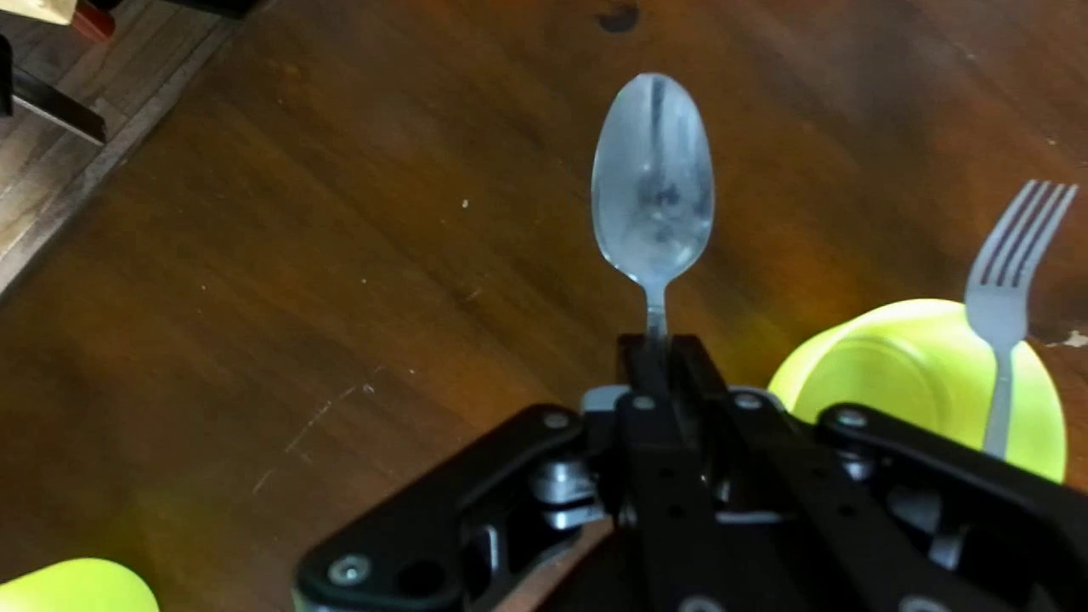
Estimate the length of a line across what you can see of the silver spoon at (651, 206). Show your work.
True size ≈ 3.3 cm
Edges: (591, 206), (713, 206)
Apparent size = 713 - 591 = 122 px
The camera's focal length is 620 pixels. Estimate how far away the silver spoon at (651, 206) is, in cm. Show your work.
Depth = focal length * true size / apparent size = 620 * 3.3 / 122 = 16.8 cm
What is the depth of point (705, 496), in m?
0.09
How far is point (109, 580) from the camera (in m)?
0.24
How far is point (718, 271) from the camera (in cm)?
28.1
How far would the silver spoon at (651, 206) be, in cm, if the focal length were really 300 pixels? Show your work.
Depth = focal length * true size / apparent size = 300 * 3.3 / 122 = 8.1 cm
